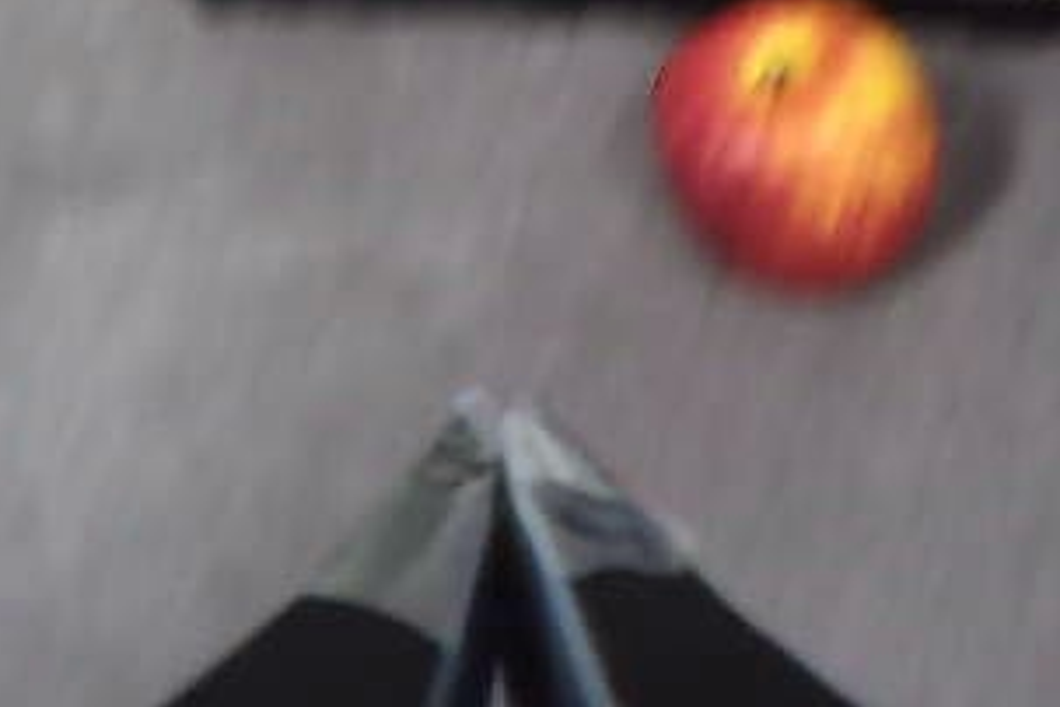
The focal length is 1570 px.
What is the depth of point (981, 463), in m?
0.374
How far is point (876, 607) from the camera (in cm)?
35.9
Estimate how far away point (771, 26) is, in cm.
40.4
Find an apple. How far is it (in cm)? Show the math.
Position in the image: (799, 134)
Edge pixels: (745, 0), (857, 280)
Span in pixels = sqrt((857 - 745)^2 + (280 - 0)^2) = 302 px
Real span: about 7.8 cm
Depth = focal length * real span / span in pixels = 1570 * 7.8 / 302 = 40.5 cm
